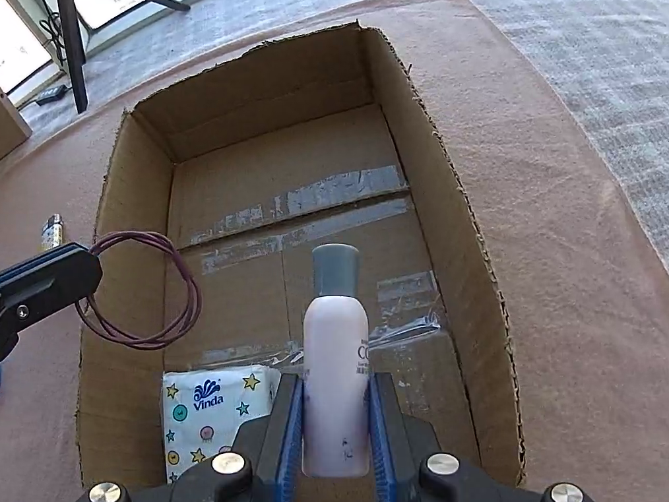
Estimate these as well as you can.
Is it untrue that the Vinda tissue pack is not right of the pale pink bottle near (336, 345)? No.
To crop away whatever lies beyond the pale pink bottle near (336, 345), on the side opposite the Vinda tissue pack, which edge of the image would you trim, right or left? Right.
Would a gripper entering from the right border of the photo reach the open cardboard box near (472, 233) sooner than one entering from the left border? Yes.
